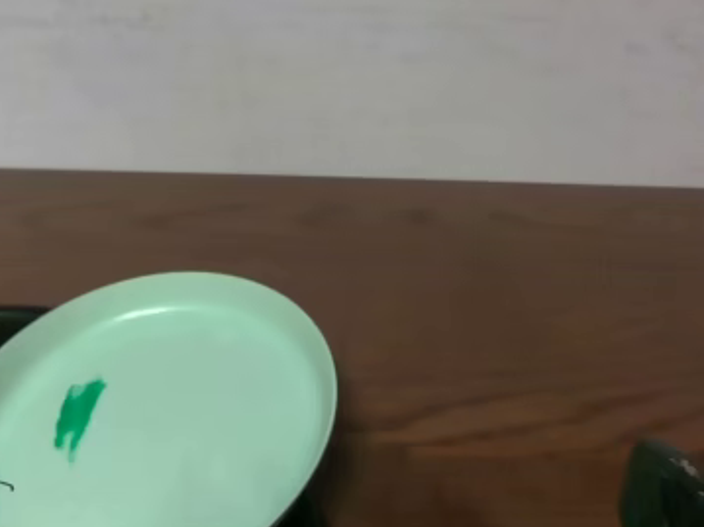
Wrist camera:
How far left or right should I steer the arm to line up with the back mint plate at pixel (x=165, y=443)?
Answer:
61 millimeters left
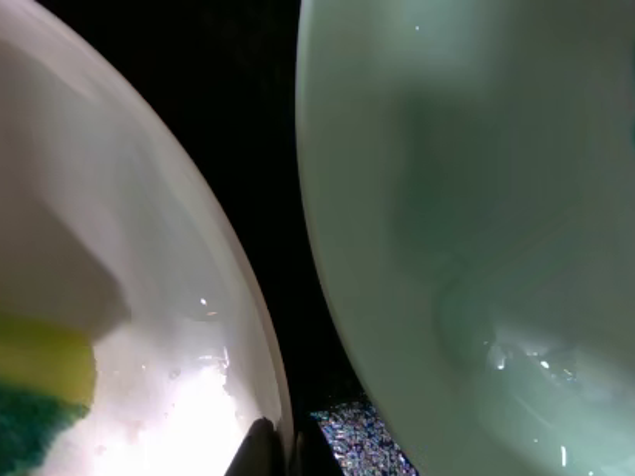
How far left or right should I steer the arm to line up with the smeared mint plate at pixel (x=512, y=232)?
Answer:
40 millimeters right
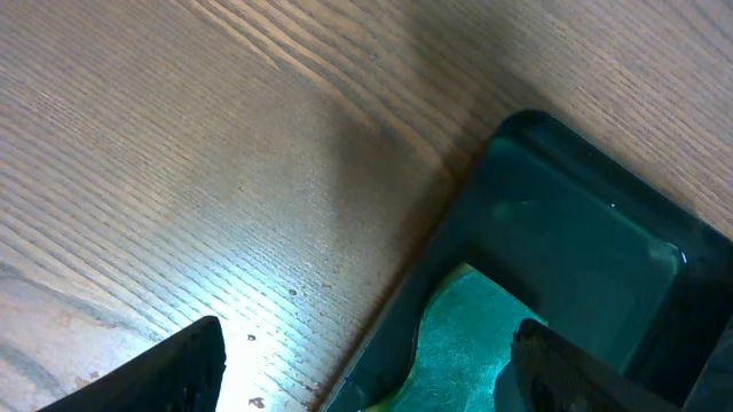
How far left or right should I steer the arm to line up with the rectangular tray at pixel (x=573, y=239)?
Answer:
144 millimeters right
